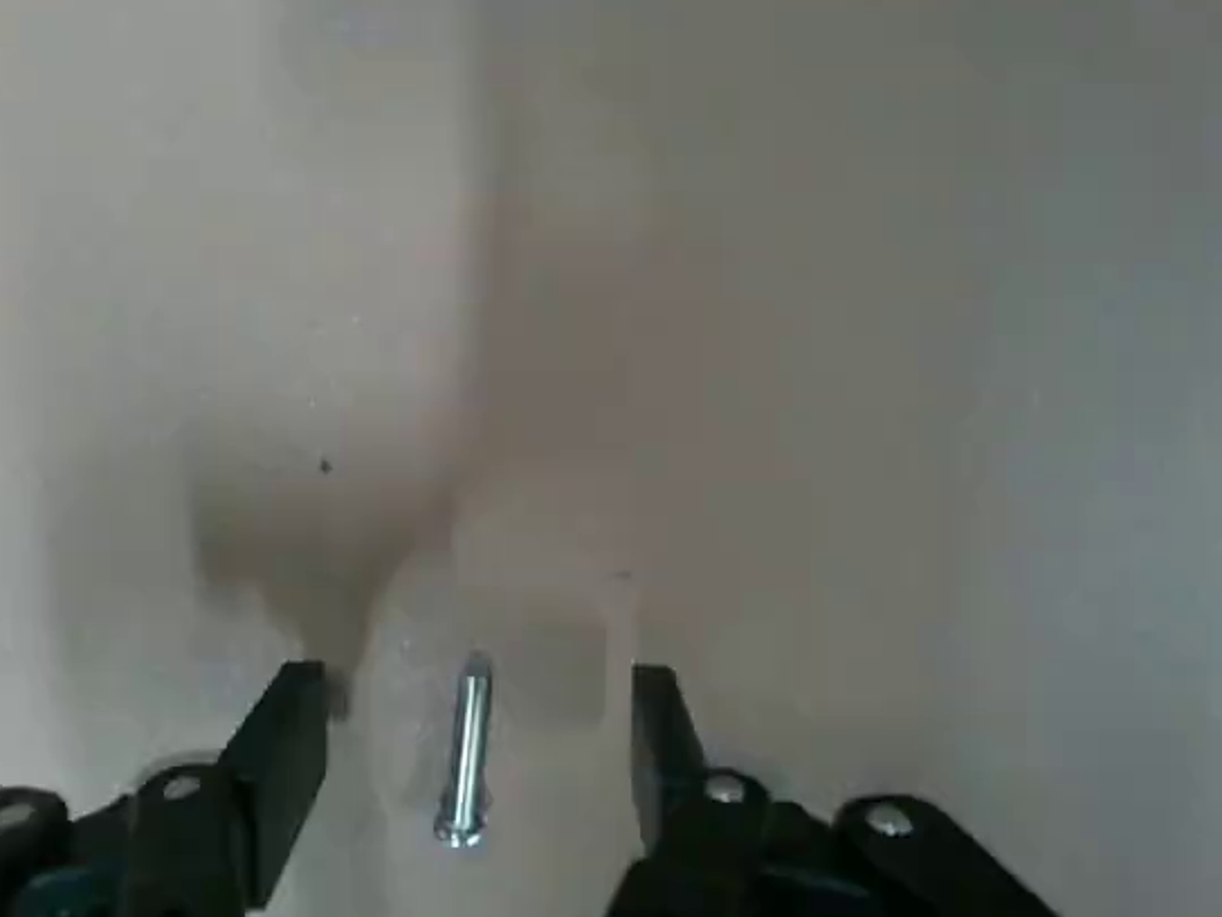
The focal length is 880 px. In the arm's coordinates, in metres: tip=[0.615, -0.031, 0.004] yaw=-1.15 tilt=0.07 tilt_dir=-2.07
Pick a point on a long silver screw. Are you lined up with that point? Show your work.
Long silver screw: at (463, 754)
Spot straight below the gripper: (482, 678)
Offset right in the image ≈ -0.003 m
Offset up in the image ≈ -0.015 m
Image right, in the arm's axes = (cos(yaw), sin(yaw)) = (cos(-1.15), sin(-1.15)) = (0.408, -0.913)
Image up, in the arm's axes = (-sin(yaw), cos(yaw)) = (0.913, 0.408)
Move = offset right · image right + offset up · image up = -0.003 · (0.408, -0.913) + (-0.015) · (0.913, 0.408) = (-0.015, -0.003) m
Goal = tip + move = (0.615, -0.031) + (-0.015, -0.003) = (0.600, -0.034) m
Distance to move = √((-0.015)² + (-0.003)²) = 0.015 m
Lined up (within 0.02 m)? 0.015 < 0.02, so yes
